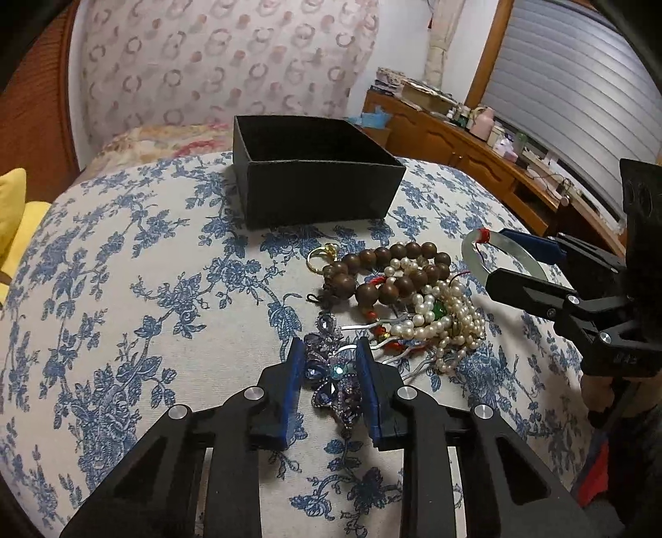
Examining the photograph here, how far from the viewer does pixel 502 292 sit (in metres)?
0.11

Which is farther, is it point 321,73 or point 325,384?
point 321,73

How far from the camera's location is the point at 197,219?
181mm

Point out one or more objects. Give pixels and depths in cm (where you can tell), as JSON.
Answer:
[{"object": "bedspread", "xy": [123, 298], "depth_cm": 12.3}, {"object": "pearl strands", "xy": [447, 326]}, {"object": "purple hairpin", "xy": [331, 379], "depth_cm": 12.0}]

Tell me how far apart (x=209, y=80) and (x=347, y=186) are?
1955mm

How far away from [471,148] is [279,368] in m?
1.56

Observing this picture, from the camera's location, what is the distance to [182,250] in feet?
0.52

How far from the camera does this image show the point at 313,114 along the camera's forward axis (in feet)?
5.88

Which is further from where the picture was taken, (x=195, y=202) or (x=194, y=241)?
(x=195, y=202)

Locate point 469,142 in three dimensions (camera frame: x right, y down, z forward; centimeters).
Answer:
(80.4, -80.4, 115.4)

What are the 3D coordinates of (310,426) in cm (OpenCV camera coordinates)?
(-1.0, 6.9, 10.8)

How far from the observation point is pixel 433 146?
1386mm

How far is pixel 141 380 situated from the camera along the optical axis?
0.10 m

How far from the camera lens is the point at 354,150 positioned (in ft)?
0.82

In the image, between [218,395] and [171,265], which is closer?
[218,395]

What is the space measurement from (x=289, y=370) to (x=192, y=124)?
2.11 m

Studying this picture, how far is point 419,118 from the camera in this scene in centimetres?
142.0

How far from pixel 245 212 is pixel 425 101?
5.881 ft
